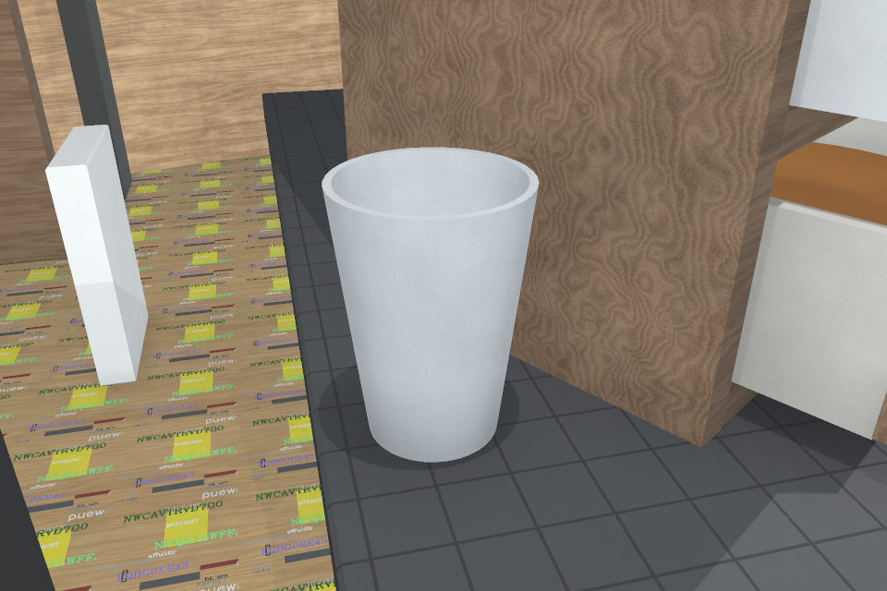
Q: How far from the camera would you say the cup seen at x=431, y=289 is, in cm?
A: Its depth is about 24.3 cm.
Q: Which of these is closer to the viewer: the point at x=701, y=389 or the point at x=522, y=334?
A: Pretty sure it's the point at x=701, y=389.
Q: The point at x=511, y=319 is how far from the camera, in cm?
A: 27.1 cm from the camera.
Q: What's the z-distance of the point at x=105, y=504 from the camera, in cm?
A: The point at x=105, y=504 sits about 144.5 cm away.
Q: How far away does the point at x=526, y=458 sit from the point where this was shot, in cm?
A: 28.8 cm, roughly.
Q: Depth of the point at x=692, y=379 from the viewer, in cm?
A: Estimated at 28.5 cm.
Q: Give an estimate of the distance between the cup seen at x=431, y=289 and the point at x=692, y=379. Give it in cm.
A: It comes to 11.1 cm.
